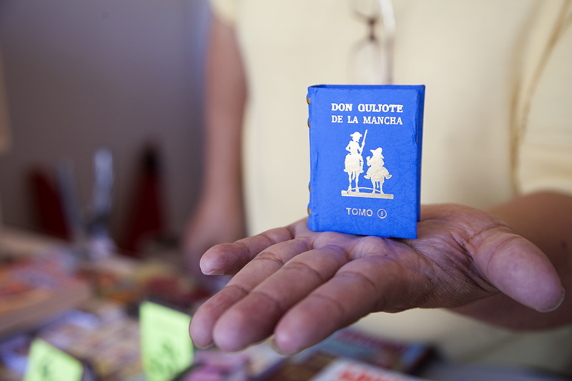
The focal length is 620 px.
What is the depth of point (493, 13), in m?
0.349
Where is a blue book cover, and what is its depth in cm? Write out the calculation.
Pixel: (365, 158)
Edges: (365, 85), (365, 234)
Apparent size = 234 − 85 = 149 px
Actual size ≈ 6.2 cm
Depth = focal length × actual size ÷ apparent size = 620 × 6.2 ÷ 149 = 25.8 cm
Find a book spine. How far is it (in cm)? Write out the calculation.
Pixel: (312, 166)
Edges: (310, 87), (313, 229)
Apparent size = √((313 − 310)² + (229 − 87)²) = 142 px
Actual size ≈ 6.2 cm
Depth = focal length × actual size ÷ apparent size = 620 × 6.2 ÷ 142 = 27.1 cm
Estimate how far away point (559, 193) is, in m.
0.343
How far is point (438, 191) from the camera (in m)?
0.372
